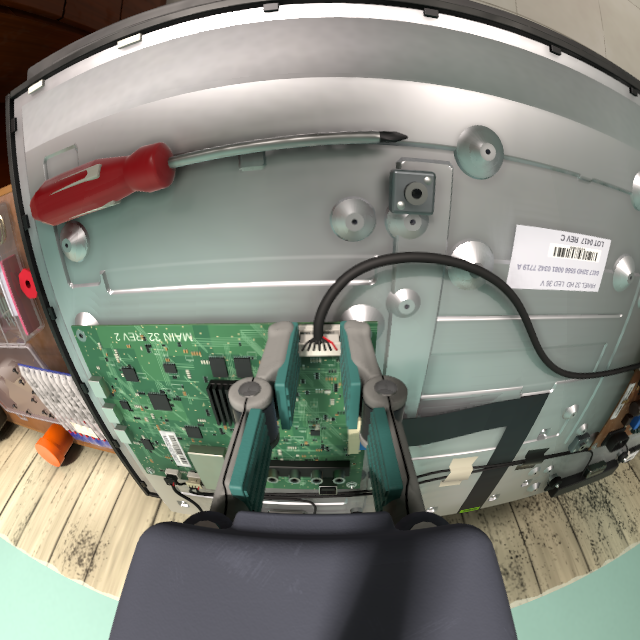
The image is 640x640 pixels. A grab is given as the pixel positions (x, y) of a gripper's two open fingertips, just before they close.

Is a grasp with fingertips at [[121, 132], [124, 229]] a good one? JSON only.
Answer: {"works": true}

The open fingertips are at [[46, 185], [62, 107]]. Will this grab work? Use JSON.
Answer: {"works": false, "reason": "finger_hits_object"}

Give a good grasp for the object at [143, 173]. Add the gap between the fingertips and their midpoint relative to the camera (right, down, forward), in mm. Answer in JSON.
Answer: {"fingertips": [[182, 116], [192, 205]], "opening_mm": 42, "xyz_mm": [-59, -71, 119]}

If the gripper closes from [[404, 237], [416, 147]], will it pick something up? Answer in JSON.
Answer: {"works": false, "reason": "slips"}

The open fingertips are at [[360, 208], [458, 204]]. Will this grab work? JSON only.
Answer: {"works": true}

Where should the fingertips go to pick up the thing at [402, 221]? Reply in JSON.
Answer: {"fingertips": [[362, 201], [454, 206]]}

